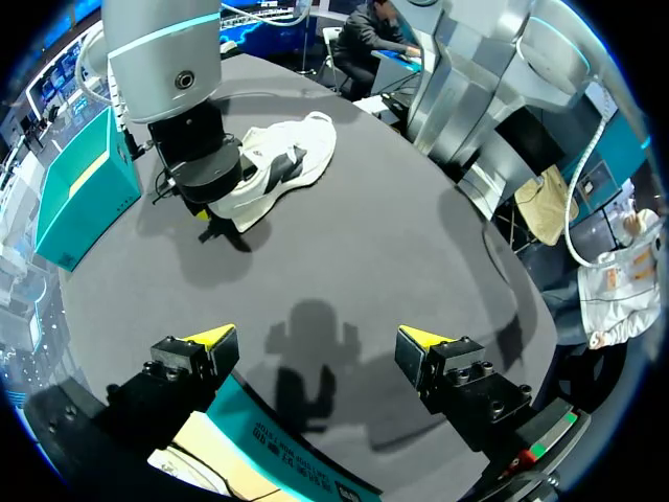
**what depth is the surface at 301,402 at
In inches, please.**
Maybe 10.6 inches.

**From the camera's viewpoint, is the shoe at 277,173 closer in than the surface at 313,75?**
yes

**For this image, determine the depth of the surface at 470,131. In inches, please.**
Its depth is about 23.8 inches.

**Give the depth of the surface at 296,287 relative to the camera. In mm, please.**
I'd estimate 333 millimetres.

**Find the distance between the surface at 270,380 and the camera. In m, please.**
The depth is 0.275 metres.

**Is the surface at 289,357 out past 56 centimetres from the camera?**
no

